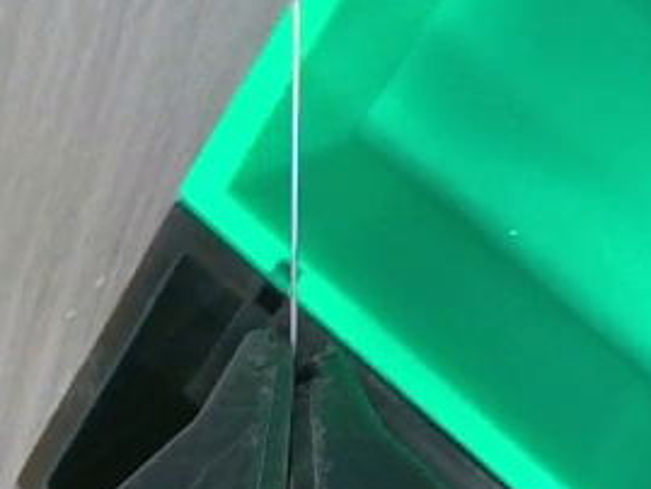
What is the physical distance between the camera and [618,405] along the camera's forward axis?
0.276m

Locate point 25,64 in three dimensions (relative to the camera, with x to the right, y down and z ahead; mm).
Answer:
(-107, -64, 373)

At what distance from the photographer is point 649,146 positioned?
0.929ft

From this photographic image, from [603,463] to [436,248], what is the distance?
0.074 m

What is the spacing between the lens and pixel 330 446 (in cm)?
10.2

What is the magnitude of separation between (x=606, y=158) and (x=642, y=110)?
1.7 cm

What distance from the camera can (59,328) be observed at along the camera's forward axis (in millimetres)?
400

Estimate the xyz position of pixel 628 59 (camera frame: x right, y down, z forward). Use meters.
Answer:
(0.081, -0.049, 0.280)

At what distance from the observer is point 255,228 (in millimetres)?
254

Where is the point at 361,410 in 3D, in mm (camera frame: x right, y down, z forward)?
(4, 18, 114)

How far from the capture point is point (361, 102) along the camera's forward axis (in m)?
0.302

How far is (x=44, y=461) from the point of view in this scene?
31.1 centimetres

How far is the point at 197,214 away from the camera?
0.856ft

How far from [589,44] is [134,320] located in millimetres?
143

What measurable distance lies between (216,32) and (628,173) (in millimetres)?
136

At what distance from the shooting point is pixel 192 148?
0.352 m

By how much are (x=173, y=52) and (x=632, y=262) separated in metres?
0.161
